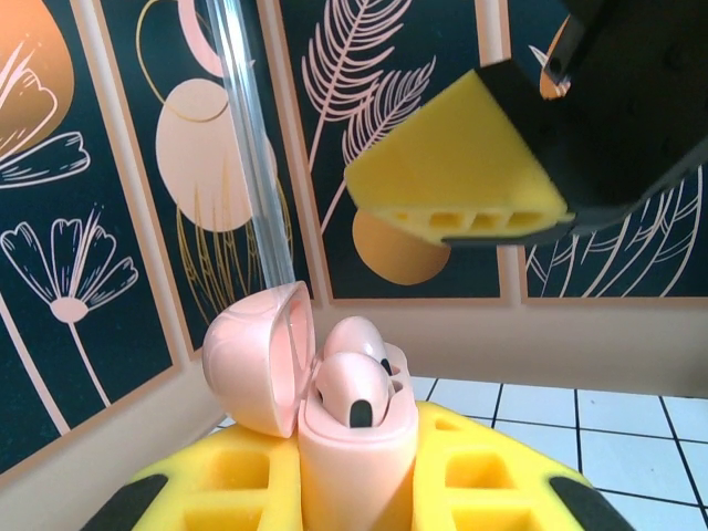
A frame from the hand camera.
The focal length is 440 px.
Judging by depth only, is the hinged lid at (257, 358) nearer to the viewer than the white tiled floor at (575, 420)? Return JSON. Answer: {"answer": true}
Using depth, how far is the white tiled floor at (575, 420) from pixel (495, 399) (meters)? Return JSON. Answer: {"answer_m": 0.108}
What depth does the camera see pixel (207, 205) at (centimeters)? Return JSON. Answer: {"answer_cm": 71.9}
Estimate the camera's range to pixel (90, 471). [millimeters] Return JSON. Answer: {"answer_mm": 525}
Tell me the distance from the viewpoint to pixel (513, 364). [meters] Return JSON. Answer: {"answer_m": 0.724}
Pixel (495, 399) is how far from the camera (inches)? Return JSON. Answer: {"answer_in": 24.6}
